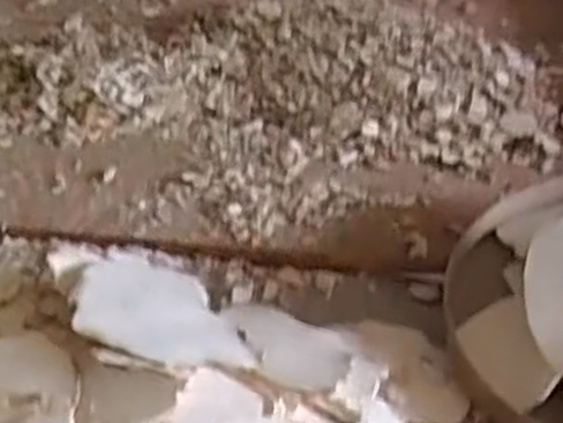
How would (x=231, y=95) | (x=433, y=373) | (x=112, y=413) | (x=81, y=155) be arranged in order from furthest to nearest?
1. (x=231, y=95)
2. (x=81, y=155)
3. (x=433, y=373)
4. (x=112, y=413)

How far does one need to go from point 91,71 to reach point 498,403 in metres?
0.556

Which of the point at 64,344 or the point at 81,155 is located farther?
the point at 81,155

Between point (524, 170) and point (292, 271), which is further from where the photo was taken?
point (524, 170)

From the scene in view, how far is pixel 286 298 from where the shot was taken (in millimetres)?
756

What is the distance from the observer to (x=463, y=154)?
90.4 cm

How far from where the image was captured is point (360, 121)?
917 mm

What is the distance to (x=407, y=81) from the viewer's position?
3.177ft

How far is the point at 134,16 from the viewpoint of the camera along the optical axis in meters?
1.158

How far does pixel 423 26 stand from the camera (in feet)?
3.542

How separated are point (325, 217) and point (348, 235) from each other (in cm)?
3.1

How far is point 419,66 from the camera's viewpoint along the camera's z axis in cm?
99.6

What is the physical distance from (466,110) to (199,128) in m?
0.282

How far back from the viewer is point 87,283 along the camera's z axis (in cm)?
59.9

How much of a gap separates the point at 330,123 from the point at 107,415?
458 millimetres

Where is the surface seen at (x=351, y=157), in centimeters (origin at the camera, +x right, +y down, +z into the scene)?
(6.9, -5.3, 89.0)

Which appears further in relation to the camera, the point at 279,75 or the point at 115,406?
the point at 279,75

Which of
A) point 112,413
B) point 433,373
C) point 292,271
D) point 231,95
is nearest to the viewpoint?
point 112,413

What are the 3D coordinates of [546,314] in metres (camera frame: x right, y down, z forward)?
(0.189, 0.074, 0.642)

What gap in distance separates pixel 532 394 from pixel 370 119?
388 millimetres

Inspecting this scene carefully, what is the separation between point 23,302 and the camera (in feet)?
2.184

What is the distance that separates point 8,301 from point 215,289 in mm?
180

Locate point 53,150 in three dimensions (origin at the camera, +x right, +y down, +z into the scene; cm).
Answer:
(-23.1, -6.1, 88.8)
